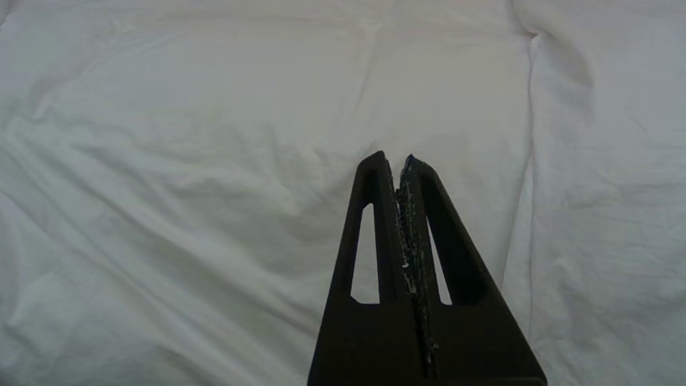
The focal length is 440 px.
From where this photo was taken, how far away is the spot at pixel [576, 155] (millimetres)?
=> 363 millimetres.
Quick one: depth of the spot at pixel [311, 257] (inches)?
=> 17.3 inches.
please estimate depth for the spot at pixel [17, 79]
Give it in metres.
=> 0.478 metres.
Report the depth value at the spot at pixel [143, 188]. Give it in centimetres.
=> 44.1 centimetres.
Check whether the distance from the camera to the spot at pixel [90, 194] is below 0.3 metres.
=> No.
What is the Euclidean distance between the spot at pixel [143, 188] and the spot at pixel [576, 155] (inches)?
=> 15.8 inches.
